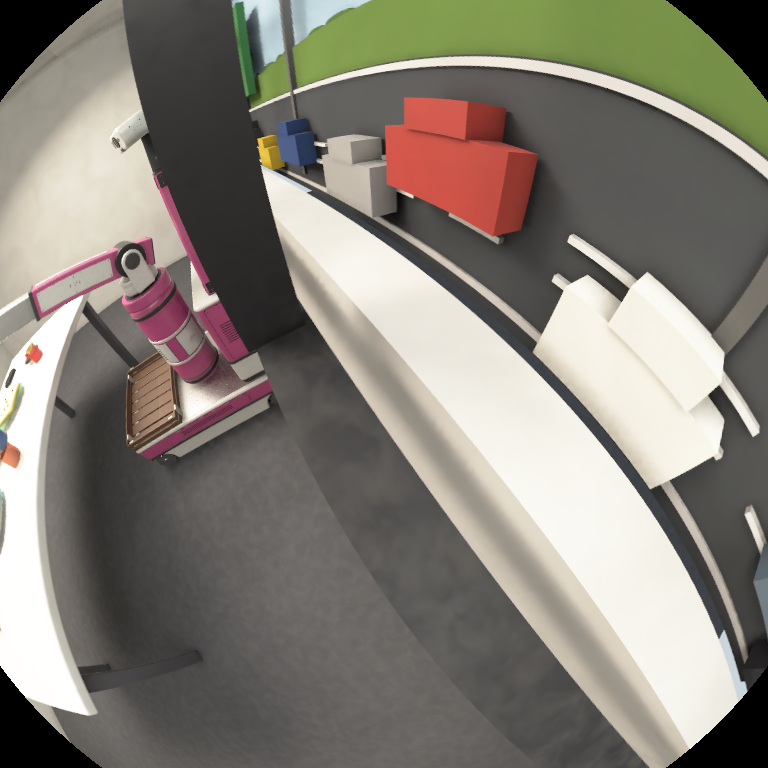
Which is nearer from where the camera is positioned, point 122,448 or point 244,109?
point 244,109

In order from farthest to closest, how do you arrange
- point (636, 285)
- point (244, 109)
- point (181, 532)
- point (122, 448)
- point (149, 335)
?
point (122, 448)
point (181, 532)
point (149, 335)
point (636, 285)
point (244, 109)

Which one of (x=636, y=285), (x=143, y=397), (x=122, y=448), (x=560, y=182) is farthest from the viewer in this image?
(x=122, y=448)

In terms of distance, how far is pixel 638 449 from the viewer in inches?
9.08

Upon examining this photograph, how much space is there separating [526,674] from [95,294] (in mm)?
4040

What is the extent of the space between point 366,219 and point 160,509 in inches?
62.29

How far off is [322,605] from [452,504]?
0.89 m

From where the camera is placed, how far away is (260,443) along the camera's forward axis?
1268 mm

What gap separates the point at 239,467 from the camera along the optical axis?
119.9 centimetres

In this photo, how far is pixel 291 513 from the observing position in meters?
1.09

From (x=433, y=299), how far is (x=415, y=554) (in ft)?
0.99

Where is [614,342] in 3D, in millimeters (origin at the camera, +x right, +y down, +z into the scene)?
(231, -42, 221)

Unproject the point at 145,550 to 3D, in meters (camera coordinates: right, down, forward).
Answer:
(-1.211, 0.845, 0.922)

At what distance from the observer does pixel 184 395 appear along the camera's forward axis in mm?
1134

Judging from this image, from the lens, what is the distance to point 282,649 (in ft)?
2.45

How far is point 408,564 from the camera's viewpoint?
0.652ft

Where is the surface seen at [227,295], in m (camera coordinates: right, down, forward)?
(-0.161, -0.091, 0.255)

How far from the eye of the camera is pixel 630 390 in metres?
0.22

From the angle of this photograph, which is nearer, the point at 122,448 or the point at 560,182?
the point at 560,182

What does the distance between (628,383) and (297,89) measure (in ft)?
3.68

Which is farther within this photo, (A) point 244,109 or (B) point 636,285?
(B) point 636,285

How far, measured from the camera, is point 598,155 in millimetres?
170

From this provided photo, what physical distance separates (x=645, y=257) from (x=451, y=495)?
39.7 cm
